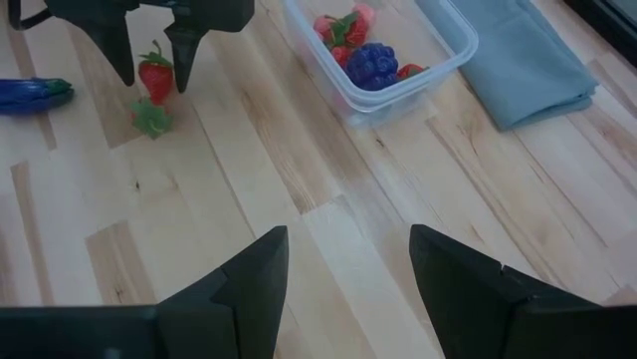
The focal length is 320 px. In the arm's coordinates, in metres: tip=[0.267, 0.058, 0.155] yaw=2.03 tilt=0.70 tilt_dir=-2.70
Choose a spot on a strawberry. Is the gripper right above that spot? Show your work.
Strawberry: at (151, 118)
Where the gripper would land: (329, 272)
Offset right in the picture ≈ -0.164 m
Offset up in the picture ≈ 0.135 m
Picture right, in the arm's axes = (cos(yaw), sin(yaw)) = (cos(2.03), sin(2.03)) = (-0.443, 0.896)
Picture up, in the arm's axes = (-sin(yaw), cos(yaw)) = (-0.896, -0.443)
Move = offset right × picture right + offset up × picture up = -0.164 × (-0.443, 0.896) + 0.135 × (-0.896, -0.443) = (-0.048, -0.207) m
New position = tip + move = (0.267, 0.058) + (-0.048, -0.207) = (0.219, -0.149) m
Length of the move = √((-0.048)² + (-0.207)²) = 0.212 m
Lined up (within 0.02 m)? 0.212 ≥ 0.02, so no
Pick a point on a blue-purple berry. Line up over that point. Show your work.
Blue-purple berry: at (372, 64)
Where the gripper would land: (329, 272)
Offset right in the picture ≈ 0.038 m
Offset up in the picture ≈ 0.179 m
Picture right, in the arm's axes = (cos(yaw), sin(yaw)) = (cos(2.03), sin(2.03)) = (-0.443, 0.896)
Picture up, in the arm's axes = (-sin(yaw), cos(yaw)) = (-0.896, -0.443)
Move = offset right × picture right + offset up × picture up = 0.038 × (-0.443, 0.896) + 0.179 × (-0.896, -0.443) = (-0.177, -0.045) m
New position = tip + move = (0.267, 0.058) + (-0.177, -0.045) = (0.090, 0.013) m
Length of the move = √((-0.177)² + (-0.045)²) = 0.183 m
Lined up before the move (within 0.02 m)? 0.183 ≥ 0.02, so no
